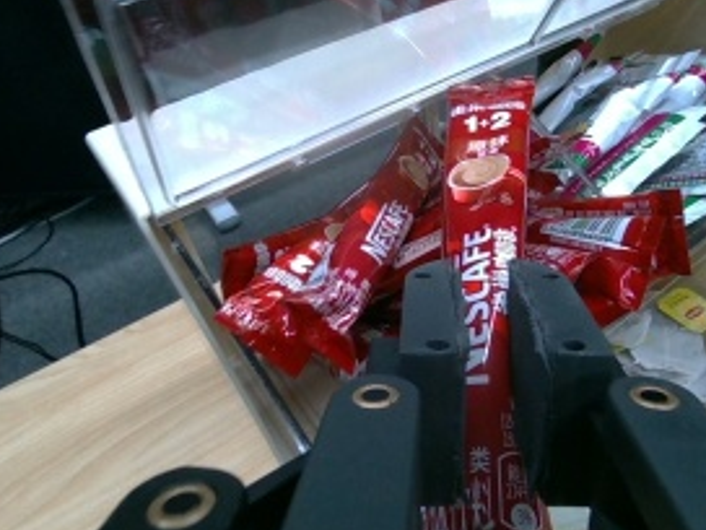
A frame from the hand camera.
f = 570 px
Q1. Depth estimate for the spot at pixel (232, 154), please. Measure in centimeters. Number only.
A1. 15.5

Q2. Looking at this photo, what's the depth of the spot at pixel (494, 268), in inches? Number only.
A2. 4.0

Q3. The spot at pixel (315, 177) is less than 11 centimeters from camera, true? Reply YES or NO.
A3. NO

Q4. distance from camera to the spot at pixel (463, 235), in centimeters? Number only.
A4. 10.9

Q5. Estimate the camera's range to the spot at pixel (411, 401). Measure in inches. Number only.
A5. 2.7

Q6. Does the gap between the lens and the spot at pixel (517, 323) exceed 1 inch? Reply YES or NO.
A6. YES

